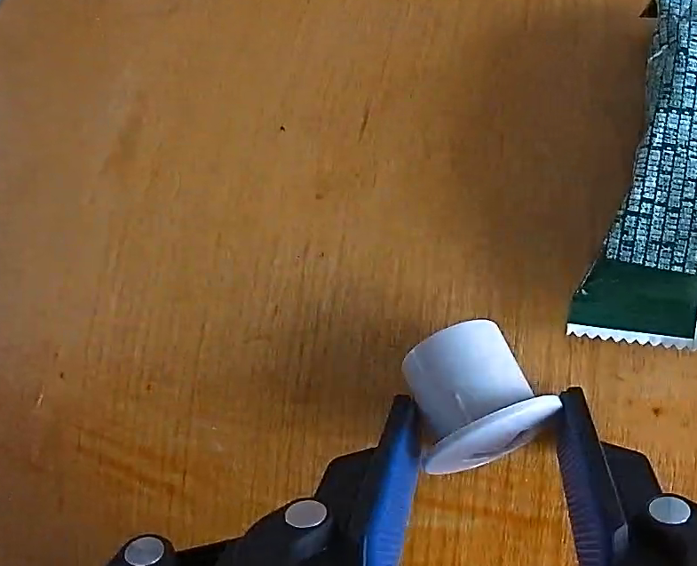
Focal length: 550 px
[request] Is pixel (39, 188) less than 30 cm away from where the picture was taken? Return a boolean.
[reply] True
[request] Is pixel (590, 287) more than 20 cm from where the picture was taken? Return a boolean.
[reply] False
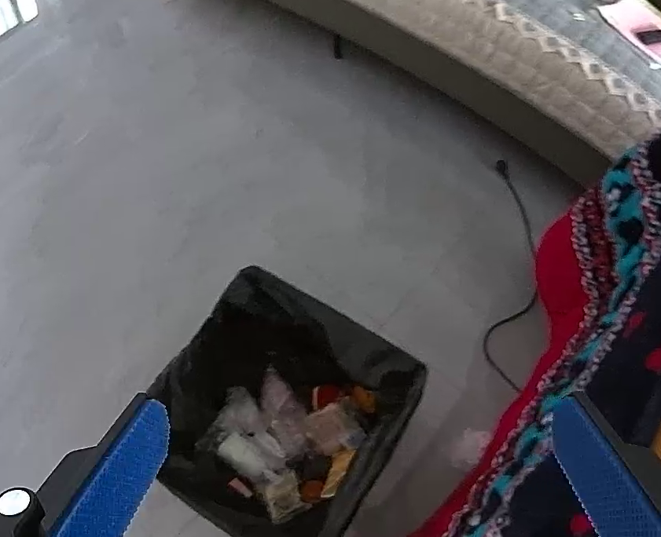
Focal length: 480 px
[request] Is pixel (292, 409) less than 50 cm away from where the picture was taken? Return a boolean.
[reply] False
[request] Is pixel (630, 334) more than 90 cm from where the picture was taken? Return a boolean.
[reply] False
